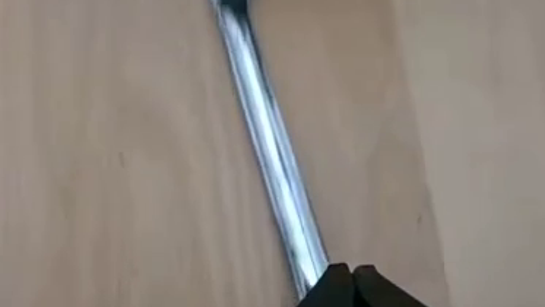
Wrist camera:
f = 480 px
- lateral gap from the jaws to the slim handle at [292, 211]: 1.5 cm to the left
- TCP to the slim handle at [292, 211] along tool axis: 3.4 cm
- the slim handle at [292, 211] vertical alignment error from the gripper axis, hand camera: 0.3 cm up
